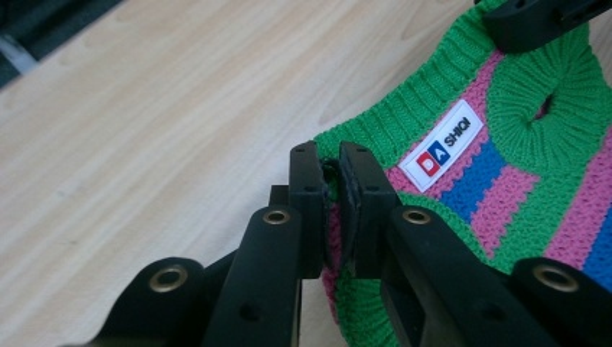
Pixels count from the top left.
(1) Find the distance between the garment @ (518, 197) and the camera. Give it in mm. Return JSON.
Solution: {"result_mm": 121}
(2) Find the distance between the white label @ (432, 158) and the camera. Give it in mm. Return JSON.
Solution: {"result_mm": 122}
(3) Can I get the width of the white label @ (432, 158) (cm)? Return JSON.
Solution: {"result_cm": 1.5}
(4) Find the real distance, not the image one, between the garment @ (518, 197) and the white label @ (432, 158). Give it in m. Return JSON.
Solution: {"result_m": 0.037}
